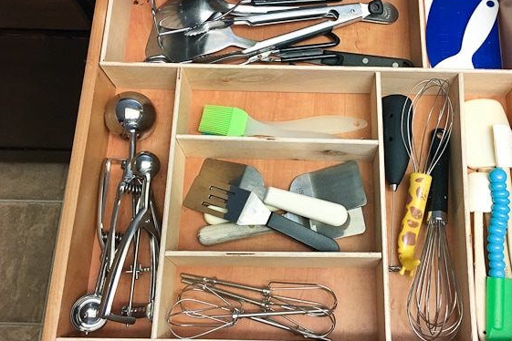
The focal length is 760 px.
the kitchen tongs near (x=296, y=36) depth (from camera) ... 971 mm
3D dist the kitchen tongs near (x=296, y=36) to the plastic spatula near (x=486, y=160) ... 288 mm
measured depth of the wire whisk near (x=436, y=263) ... 915 mm
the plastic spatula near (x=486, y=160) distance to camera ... 924 mm
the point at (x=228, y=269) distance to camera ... 915 mm
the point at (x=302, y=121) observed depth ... 964 mm
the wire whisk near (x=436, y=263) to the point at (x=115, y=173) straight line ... 408 mm
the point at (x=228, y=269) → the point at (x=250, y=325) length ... 74 mm
